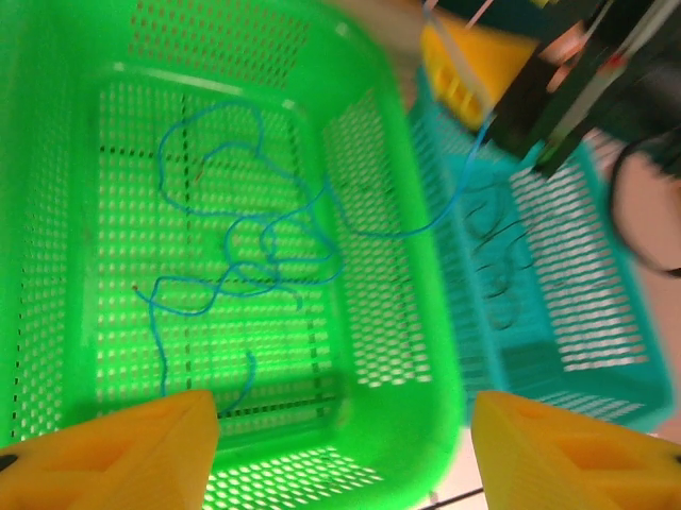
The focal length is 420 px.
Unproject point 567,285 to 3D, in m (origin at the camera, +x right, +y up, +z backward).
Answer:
(0.269, -0.033, -0.491)

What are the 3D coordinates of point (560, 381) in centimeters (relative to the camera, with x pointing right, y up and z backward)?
(25.2, -14.2, -47.5)

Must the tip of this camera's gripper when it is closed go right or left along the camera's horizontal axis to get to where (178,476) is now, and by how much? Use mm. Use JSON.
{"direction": "left", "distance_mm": 30}

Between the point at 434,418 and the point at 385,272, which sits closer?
the point at 434,418

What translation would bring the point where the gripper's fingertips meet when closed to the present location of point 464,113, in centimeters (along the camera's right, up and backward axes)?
(6.7, 11.2, -13.3)

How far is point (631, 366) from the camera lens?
1.438 feet

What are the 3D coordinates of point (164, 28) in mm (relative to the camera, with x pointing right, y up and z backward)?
(-131, 173, -314)

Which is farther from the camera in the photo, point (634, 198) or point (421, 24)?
point (634, 198)

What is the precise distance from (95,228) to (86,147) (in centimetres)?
6.2

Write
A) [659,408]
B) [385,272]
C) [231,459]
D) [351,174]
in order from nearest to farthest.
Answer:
1. [231,459]
2. [385,272]
3. [351,174]
4. [659,408]

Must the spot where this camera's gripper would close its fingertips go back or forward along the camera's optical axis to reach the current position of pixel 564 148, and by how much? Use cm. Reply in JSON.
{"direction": "forward", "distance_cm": 10.7}

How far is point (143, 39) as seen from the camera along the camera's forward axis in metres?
0.32

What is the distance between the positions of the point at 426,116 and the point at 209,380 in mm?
269

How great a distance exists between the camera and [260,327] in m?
0.33

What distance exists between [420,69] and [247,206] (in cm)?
19.1

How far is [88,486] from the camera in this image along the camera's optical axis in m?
0.06

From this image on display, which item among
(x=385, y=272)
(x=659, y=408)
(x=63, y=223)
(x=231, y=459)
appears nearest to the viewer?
(x=63, y=223)

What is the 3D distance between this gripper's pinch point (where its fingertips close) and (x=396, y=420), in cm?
22.2

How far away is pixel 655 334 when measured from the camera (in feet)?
1.42

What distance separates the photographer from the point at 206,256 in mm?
324

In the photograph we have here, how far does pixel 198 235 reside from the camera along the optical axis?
1.070 feet

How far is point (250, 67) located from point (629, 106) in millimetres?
291

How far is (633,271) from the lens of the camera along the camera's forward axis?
0.45m

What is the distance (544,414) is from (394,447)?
0.23 metres

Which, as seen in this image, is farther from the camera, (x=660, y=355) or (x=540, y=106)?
(x=660, y=355)

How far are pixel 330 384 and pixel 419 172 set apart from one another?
0.606ft

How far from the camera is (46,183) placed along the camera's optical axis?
23.8cm
